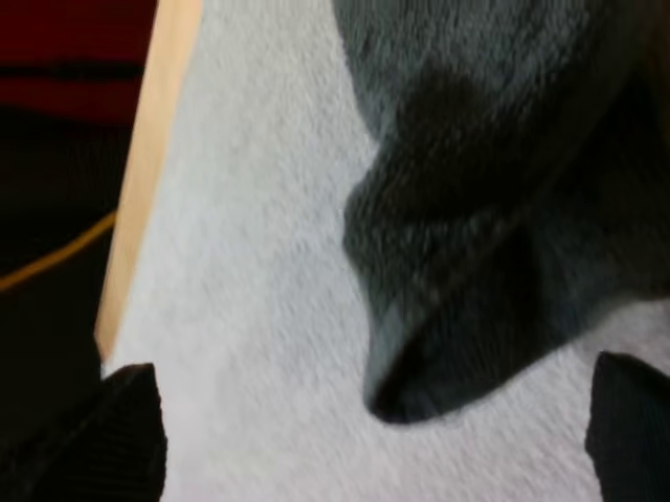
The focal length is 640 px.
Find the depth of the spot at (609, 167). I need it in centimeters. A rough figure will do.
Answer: It's about 14 cm away.
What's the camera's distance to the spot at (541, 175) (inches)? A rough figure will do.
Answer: Depth: 5 in.
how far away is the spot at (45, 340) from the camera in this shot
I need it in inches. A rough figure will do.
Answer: 29 in.
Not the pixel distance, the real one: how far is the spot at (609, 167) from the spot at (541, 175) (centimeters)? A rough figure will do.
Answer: Looks like 2 cm.
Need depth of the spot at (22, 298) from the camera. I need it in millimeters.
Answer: Estimated at 747 mm.
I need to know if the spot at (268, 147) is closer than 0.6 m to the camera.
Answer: yes
